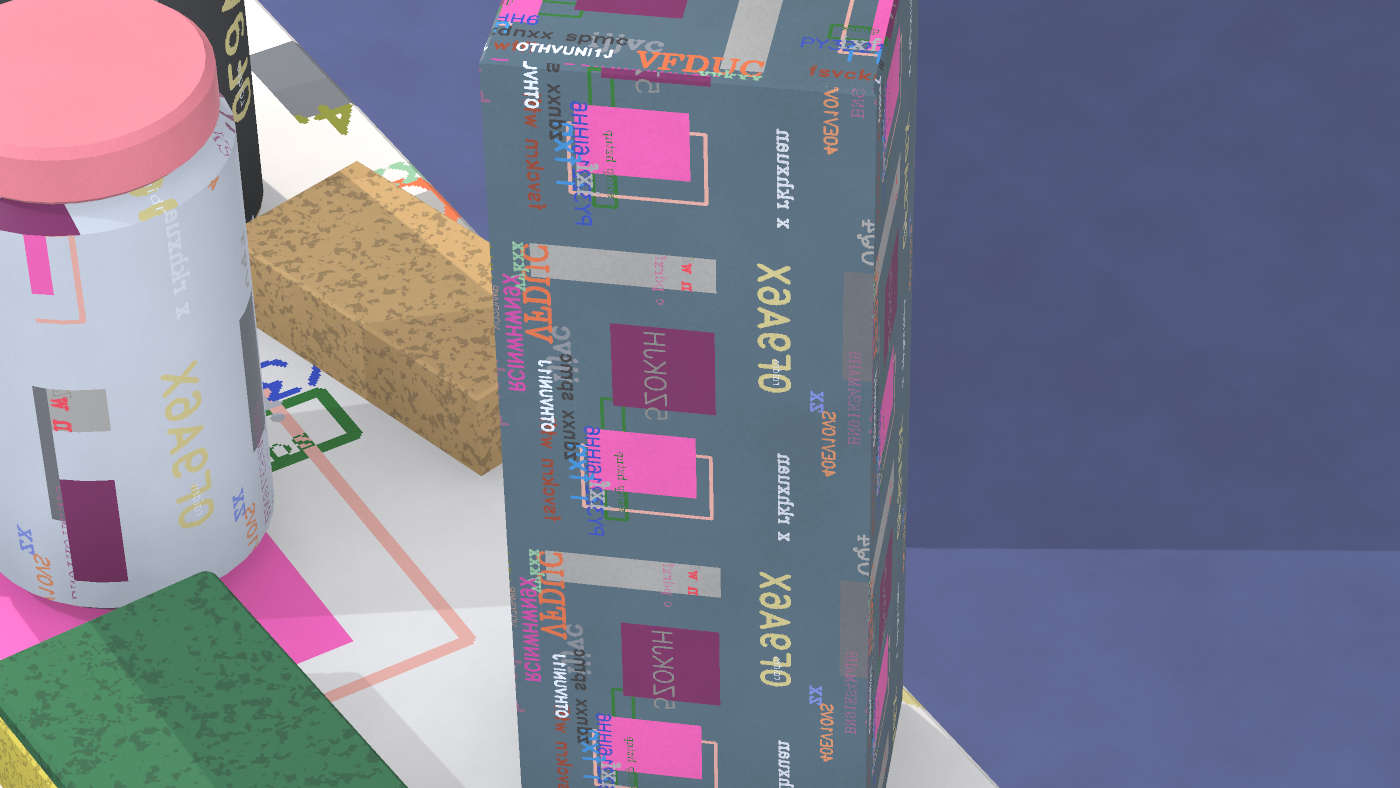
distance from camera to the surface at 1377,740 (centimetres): 191
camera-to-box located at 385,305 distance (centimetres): 101
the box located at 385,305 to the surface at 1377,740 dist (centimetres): 100
